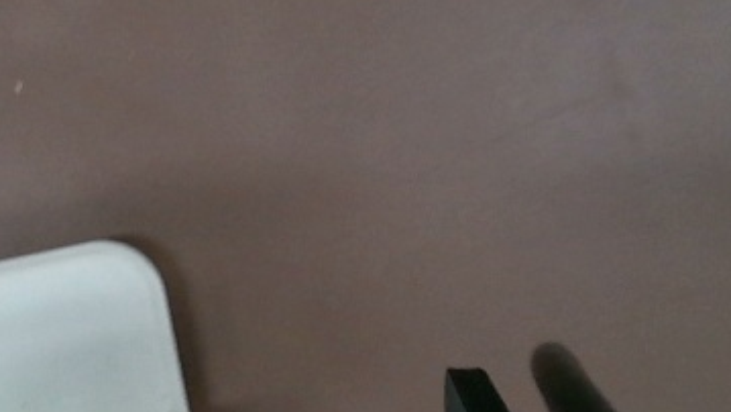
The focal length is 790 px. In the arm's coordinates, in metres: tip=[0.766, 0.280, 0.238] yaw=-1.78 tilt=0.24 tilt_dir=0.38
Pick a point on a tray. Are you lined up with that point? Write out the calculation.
Tray: at (17, 359)
Where the gripper would land: (304, 252)
Offset right in the image ≈ -0.151 m
Offset up in the image ≈ -0.056 m
Image right, in the arm's axes = (cos(yaw), sin(yaw)) = (cos(-1.78), sin(-1.78)) = (-0.208, -0.978)
Image up, in the arm's axes = (-sin(yaw), cos(yaw)) = (0.978, -0.208)
Move = offset right · image right + offset up · image up = -0.151 · (-0.208, -0.978) + (-0.056) · (0.978, -0.208) = (-0.023, 0.159) m
Goal = tip + move = (0.766, 0.280) + (-0.023, 0.159) = (0.743, 0.439) m
Distance to move = √((-0.023)² + 0.159²) = 0.161 m
Lined up (within 0.02 m)? 0.161 ≥ 0.02, so no
